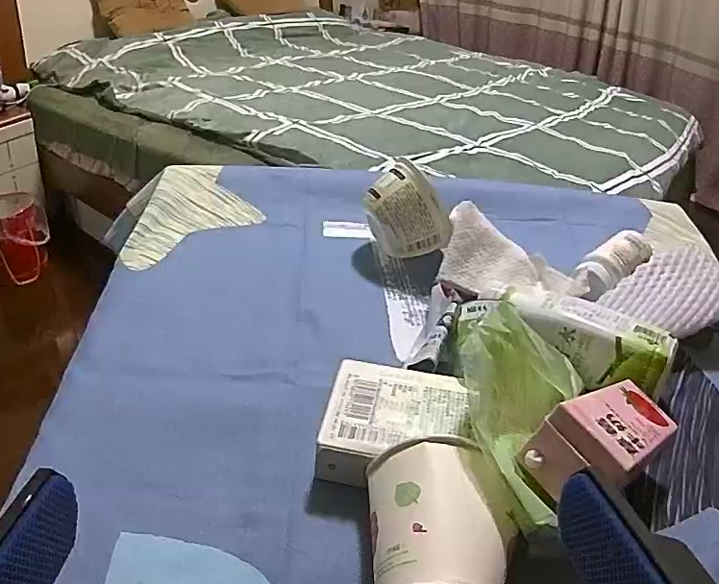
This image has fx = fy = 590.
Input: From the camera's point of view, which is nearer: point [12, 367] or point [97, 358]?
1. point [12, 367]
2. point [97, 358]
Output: 2
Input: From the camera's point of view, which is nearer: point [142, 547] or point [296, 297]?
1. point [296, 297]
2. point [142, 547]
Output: 2
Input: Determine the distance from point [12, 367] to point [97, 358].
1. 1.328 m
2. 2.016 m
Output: 1
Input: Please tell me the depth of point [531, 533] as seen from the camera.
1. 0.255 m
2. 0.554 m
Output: 1
